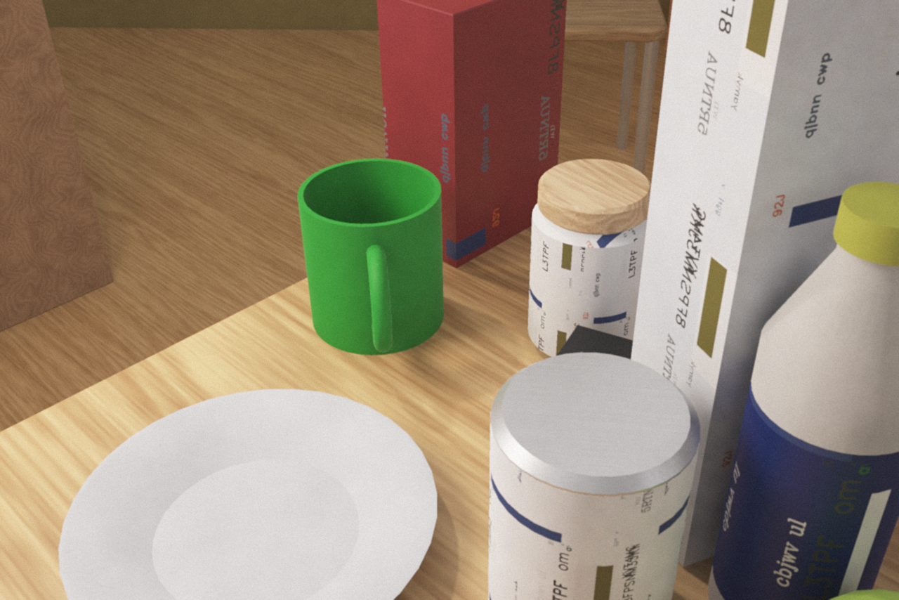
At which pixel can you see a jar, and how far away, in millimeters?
(586,251), 487 millimeters

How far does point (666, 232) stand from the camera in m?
0.37

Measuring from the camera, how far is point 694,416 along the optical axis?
0.34 meters

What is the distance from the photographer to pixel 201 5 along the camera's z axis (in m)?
3.38

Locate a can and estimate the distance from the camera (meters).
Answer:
(588, 480), 0.314 meters

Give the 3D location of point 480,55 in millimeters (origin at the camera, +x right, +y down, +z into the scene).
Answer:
(18, -141, 555)

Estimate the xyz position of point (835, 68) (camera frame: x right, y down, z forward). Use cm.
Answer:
(12.0, -7.2, 30.0)

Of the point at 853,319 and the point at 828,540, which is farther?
the point at 828,540

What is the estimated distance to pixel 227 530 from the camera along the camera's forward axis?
1.430 ft

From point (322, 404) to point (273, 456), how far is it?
35 millimetres

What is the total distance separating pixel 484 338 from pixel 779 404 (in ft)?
0.83

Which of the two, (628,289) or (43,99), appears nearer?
(628,289)

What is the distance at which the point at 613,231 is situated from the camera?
1.585ft

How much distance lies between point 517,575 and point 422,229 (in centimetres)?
21.7

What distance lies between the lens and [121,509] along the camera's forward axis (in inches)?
17.21

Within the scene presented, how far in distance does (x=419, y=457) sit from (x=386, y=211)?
0.18 m

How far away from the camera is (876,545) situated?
0.34 m

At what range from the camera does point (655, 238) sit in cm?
37.7

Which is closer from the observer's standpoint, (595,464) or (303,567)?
(595,464)
